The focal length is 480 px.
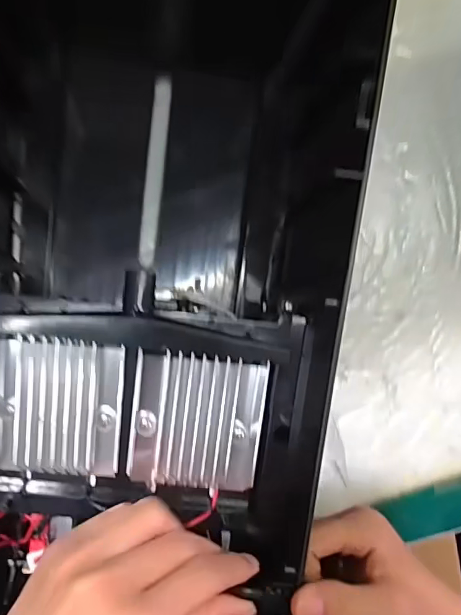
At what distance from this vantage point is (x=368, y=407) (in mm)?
375

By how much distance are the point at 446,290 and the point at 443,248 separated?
3.0 cm

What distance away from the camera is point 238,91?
35.8 centimetres

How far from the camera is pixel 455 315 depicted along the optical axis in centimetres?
38.8

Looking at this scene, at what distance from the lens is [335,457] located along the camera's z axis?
371 millimetres

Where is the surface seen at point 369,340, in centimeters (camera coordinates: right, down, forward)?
(10.0, 3.0, 37.5)

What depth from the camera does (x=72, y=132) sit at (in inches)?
13.17

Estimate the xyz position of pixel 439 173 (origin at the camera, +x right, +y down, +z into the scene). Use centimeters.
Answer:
(14.3, -8.6, 38.8)

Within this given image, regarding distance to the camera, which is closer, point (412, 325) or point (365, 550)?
point (365, 550)

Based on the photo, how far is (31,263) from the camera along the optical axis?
0.33m

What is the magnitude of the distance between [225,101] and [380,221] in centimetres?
13.6

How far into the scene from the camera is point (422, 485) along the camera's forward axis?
1.248 ft

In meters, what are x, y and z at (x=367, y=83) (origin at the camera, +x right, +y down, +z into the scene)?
(0.056, -0.091, 0.239)

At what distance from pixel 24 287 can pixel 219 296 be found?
0.445 feet

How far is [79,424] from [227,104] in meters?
0.24

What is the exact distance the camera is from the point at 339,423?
0.37 m

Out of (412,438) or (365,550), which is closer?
(365,550)

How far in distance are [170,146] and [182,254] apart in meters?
0.07

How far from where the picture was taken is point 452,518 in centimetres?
39.1
